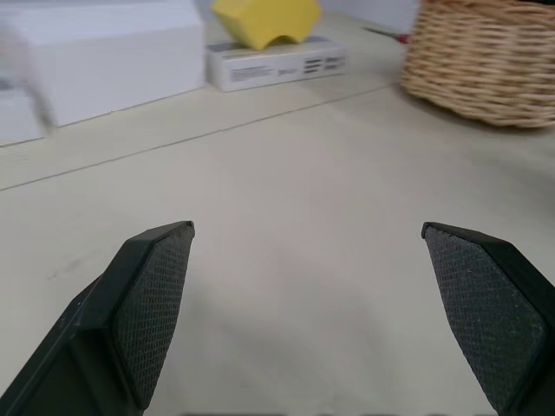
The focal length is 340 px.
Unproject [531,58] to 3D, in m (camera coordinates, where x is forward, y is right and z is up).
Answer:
(0.307, 0.231, 0.137)

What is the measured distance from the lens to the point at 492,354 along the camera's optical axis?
0.230 ft

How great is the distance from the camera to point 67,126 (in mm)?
287

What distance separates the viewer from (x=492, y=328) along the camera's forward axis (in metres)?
0.070

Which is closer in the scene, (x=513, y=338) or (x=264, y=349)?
(x=513, y=338)

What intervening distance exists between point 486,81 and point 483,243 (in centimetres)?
32.9

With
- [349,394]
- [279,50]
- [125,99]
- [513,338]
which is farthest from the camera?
[279,50]

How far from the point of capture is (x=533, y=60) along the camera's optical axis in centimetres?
30.7

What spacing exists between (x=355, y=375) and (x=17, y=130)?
29.2 cm

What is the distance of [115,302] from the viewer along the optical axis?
61 millimetres

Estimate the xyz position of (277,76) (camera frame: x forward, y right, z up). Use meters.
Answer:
(0.405, 0.000, 0.157)

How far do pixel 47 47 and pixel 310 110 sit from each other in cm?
23.4

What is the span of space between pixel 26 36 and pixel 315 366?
1.021 ft

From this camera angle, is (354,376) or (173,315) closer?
(173,315)

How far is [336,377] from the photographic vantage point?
0.447 feet

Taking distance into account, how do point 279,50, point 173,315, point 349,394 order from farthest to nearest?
point 279,50
point 349,394
point 173,315

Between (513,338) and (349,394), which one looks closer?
(513,338)

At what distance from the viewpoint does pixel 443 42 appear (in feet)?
1.129

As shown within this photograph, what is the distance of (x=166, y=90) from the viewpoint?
1.127 ft

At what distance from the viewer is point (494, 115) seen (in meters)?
0.347

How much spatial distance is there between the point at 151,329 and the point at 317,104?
33.8 centimetres

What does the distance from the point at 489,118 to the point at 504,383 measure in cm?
35.7

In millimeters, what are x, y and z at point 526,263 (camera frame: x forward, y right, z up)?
(70, 52, -11)
